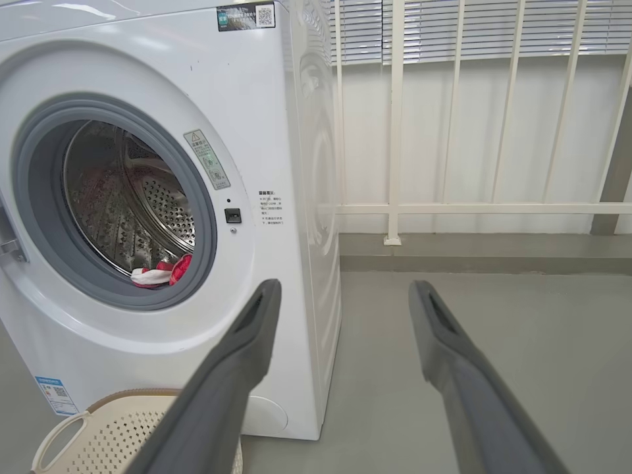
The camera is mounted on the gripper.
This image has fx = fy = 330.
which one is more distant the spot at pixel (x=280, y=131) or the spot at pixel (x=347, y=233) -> spot at pixel (x=347, y=233)
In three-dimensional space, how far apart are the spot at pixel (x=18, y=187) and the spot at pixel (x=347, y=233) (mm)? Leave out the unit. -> 1241
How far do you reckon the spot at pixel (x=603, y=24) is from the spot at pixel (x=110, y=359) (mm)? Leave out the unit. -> 1714
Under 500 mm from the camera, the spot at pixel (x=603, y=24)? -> no
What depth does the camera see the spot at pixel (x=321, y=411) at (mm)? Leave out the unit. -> 622
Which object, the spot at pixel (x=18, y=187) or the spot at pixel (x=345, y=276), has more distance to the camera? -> spot at pixel (x=345, y=276)
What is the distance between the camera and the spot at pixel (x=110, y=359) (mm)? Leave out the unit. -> 608
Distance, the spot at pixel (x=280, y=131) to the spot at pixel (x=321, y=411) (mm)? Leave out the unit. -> 528
